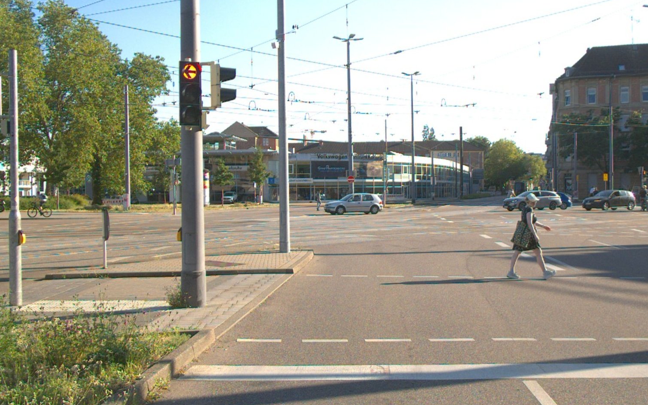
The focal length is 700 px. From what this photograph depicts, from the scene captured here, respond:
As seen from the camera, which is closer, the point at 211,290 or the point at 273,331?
the point at 273,331

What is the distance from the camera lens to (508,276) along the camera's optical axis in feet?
44.3

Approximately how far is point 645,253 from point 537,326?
11.9 m

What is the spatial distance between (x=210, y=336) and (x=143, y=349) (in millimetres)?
1133

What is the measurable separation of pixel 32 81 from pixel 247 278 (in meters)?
55.3

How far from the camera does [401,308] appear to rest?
9479 millimetres

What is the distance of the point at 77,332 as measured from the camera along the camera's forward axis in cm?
592

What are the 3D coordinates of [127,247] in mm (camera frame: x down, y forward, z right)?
(1244, 20445, -5719)

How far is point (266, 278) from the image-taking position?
1252 centimetres

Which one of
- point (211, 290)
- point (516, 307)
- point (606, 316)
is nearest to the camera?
point (606, 316)

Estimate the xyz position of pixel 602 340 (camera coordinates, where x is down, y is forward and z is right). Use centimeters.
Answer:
(142, 740, 299)

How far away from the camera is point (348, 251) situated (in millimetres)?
18550

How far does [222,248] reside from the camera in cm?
1906

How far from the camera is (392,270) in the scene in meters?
14.1

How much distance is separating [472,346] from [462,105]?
2754 centimetres

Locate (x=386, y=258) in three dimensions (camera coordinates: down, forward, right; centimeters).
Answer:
(129, 1694, 152)

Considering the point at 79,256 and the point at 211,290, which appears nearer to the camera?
the point at 211,290

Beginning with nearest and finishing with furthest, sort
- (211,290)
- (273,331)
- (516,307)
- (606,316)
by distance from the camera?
(273,331)
(606,316)
(516,307)
(211,290)

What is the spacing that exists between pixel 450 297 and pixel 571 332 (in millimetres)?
2759

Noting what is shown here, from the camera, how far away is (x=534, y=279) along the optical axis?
1312cm

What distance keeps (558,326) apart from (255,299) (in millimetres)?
4109

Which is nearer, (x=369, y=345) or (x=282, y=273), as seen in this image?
(x=369, y=345)

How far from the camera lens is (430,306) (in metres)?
9.63
